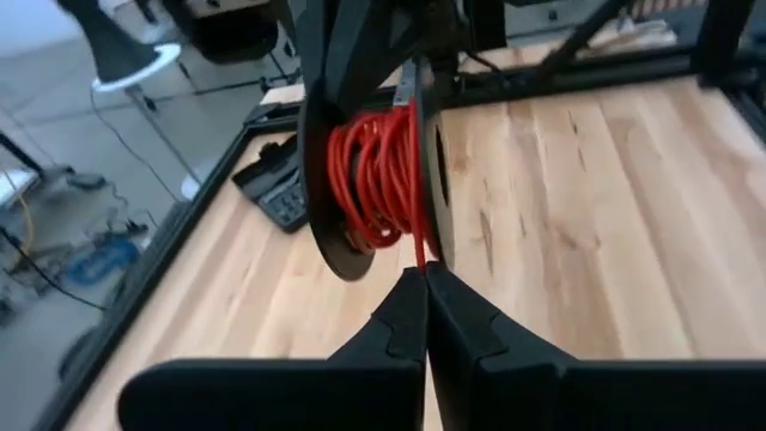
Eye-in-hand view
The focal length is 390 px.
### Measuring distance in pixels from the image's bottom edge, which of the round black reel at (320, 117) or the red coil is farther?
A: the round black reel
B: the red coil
A

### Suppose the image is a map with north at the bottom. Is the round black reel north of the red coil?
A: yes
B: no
B

